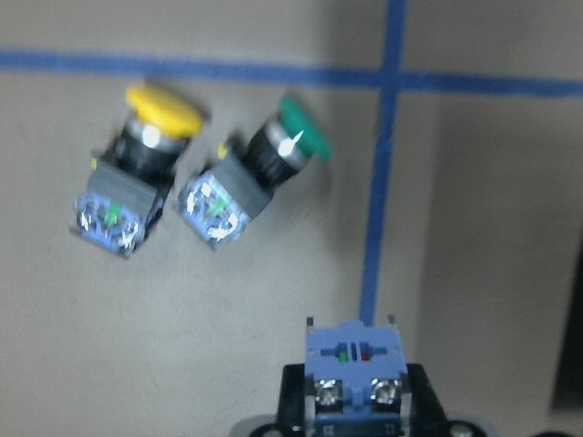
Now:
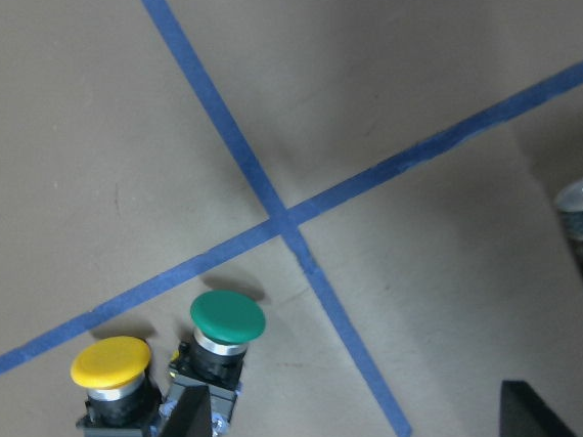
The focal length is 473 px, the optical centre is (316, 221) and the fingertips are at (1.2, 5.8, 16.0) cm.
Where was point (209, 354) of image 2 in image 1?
[271, 152]
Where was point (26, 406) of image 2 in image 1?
[24, 117]
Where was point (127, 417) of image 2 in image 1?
[149, 175]
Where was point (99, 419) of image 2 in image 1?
[122, 158]
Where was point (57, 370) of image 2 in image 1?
[82, 102]
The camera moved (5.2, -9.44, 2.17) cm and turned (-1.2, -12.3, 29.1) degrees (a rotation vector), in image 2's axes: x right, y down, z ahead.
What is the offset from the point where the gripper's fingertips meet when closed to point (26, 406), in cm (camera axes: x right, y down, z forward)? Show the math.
Same point in image 1: (24, 117)
Lens distortion: small
With the camera's turn undone = (24, 117) rotated by (1.2, 12.3, -29.1) degrees = (132, 234)
Disparity in y = 234 − 406 = -172 px
Pixels from centre = 234 − 221 = 13 px
Depth = (focal length × move down − pixels from centre × move ahead) ÷ disparity = (473 × (-9.44) − 13 × 2.17) ÷ (-172) = (-4465.12 − 28.21) ÷ (-172) = -4493.33 ÷ (-172) = 26.1 cm
Right of the camera = (x − centre x) × depth ÷ focal length = (26 − 316) × 26.1 ÷ 473 = -16.0 cm
Down from the camera = (y − centre y) × depth ÷ focal length = (406 − 221) × 26.1 ÷ 473 = 10.2 cm
From the fingertips = (right, down, depth) − fingertips = (-16.0, 10.2, 26.1) − (1.2, 5.8, 16.0) = (-17.2, 4.4, 10.1) cm
If I closed now, would that point be between the fingertips? no
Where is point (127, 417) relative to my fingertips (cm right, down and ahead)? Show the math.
Same point in image 1: (149, 175)
Lens distortion: small
With the camera's turn undone = (149, 175) rotated by (1.2, 12.3, -29.1) degrees = (249, 226)
Disparity in y = 226 − 417 = -191 px
Pixels from centre = 226 − 221 = 5 px
Depth = (focal length × move down − pixels from centre × move ahead) ÷ disparity = (473 × (-9.44) − 5 × 2.17) ÷ (-191) = (-4465.12 − 10.85) ÷ (-191) = -4475.97 ÷ (-191) = 23.4 cm
Right of the camera = (x − centre x) × depth ÷ focal length = (127 − 316) × 23.4 ÷ 473 = -9.4 cm
Down from the camera = (y − centre y) × depth ÷ focal length = (417 − 221) × 23.4 ÷ 473 = 9.7 cm
From the fingertips = (right, down, depth) − fingertips = (-9.4, 9.7, 23.4) − (1.2, 5.8, 16.0) = (-10.6, 3.9, 7.4) cm
If I closed now, would that point be between the fingertips? no
